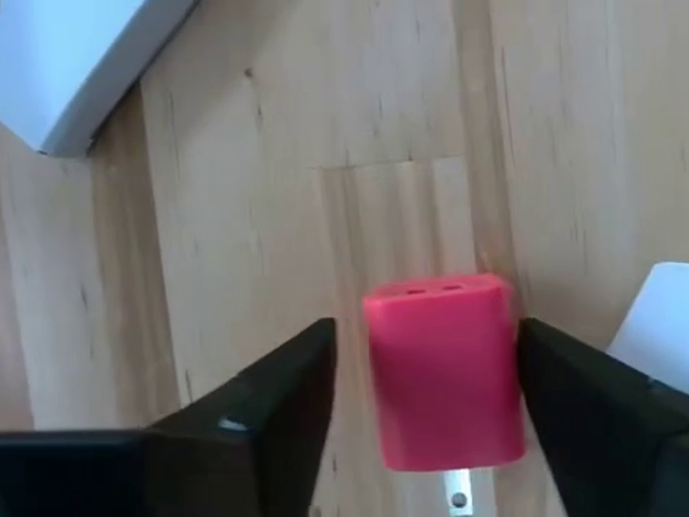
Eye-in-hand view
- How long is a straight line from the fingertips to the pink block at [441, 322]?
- 1.5 cm
